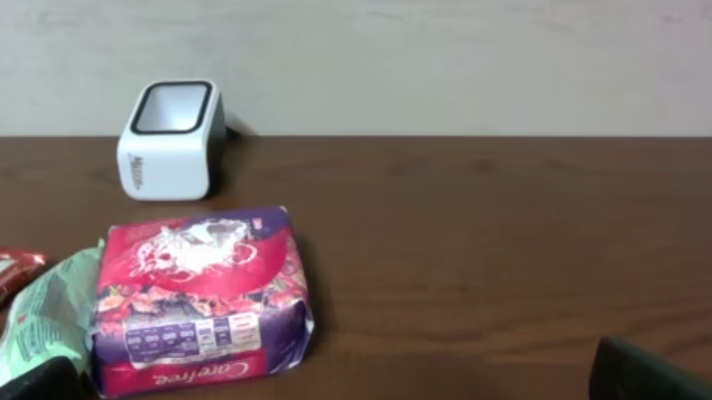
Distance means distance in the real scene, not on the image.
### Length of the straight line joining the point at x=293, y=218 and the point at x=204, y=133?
Approximately 4.6 in.

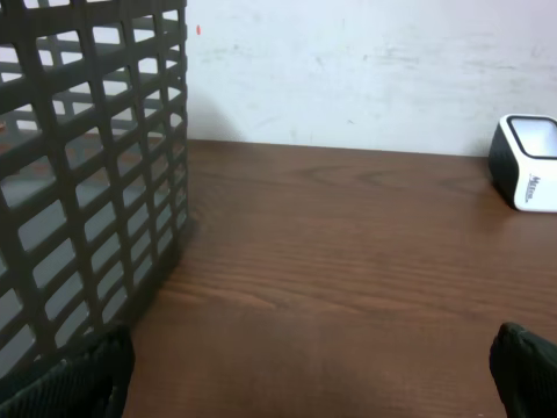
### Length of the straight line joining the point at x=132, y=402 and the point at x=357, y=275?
Approximately 8.3 in.

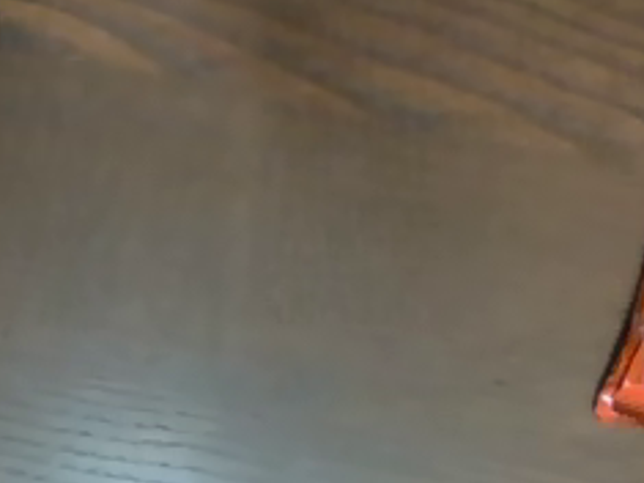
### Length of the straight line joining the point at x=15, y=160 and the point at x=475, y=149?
Approximately 6.6 in.

